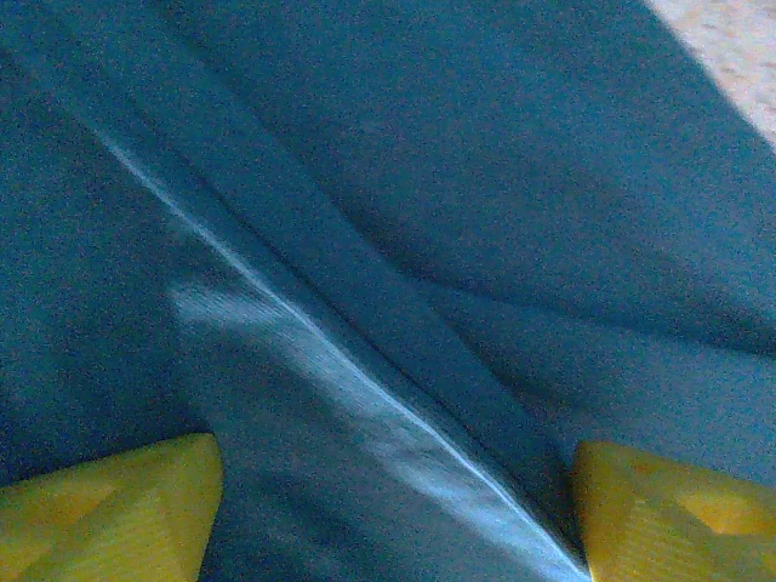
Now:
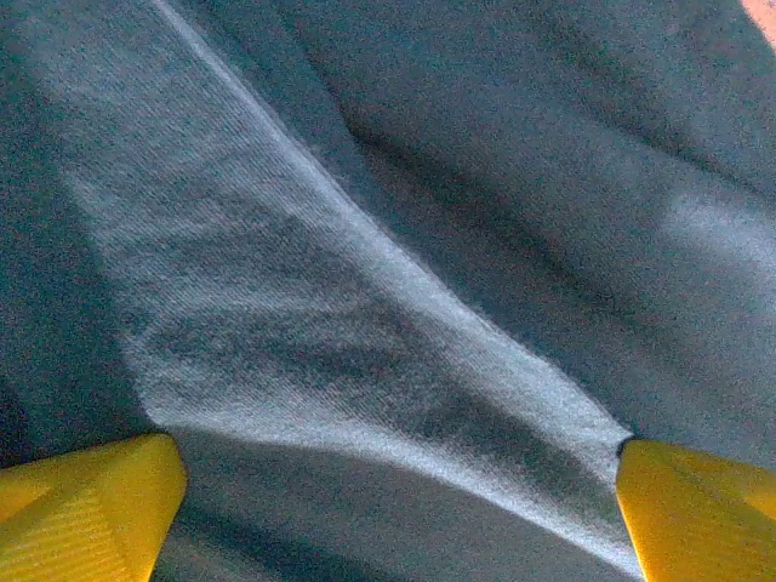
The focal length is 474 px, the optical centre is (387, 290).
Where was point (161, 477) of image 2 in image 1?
on the gripper
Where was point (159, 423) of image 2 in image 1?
moved
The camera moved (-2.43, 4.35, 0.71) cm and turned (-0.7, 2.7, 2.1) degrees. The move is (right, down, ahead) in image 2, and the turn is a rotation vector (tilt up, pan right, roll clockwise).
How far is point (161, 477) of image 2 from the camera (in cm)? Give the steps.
In image 1: it moves with the camera, so can't triangulate
Estimated depth ≈ 8.9 cm
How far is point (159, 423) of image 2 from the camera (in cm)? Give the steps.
In image 1: it moved, so can't triangulate
Estimated depth ≈ 9.0 cm
